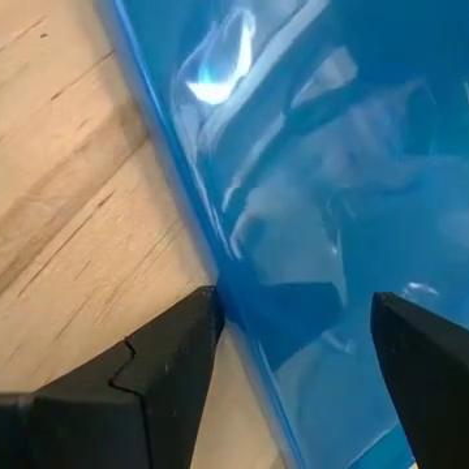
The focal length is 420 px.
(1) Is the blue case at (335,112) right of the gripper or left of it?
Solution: Right
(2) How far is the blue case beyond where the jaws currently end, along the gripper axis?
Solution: ~2.6cm
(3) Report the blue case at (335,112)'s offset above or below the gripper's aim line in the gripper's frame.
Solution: Up 4.8cm
